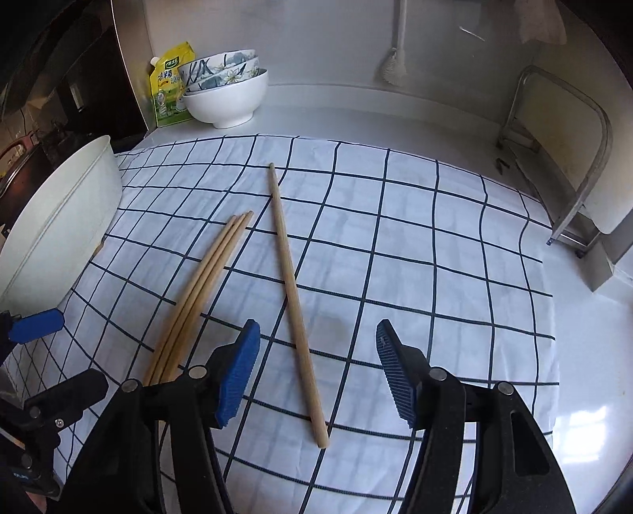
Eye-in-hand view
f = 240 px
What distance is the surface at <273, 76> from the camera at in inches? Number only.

12.1

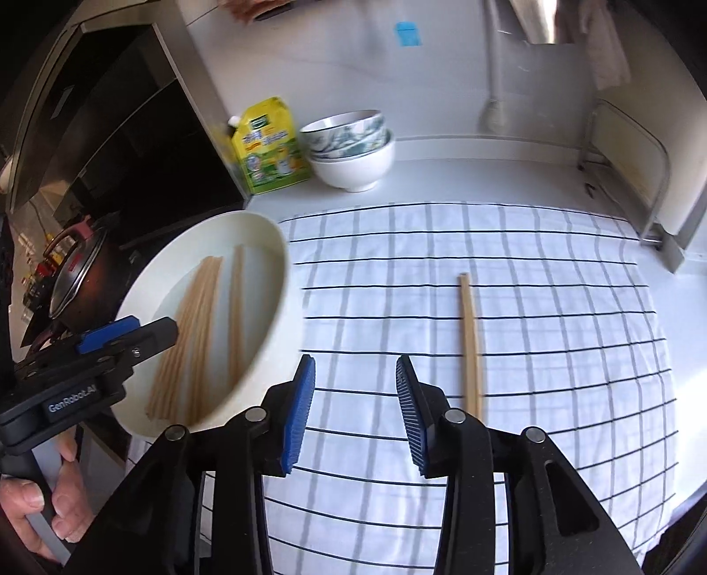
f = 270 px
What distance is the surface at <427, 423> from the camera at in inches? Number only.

2.9

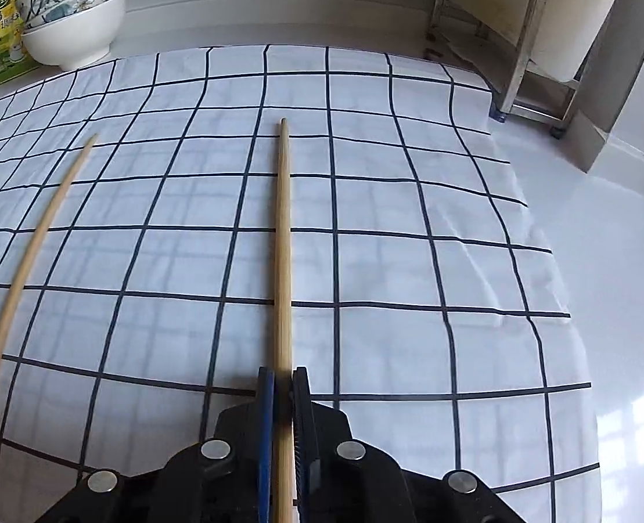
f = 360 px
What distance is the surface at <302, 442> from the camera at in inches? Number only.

2.9

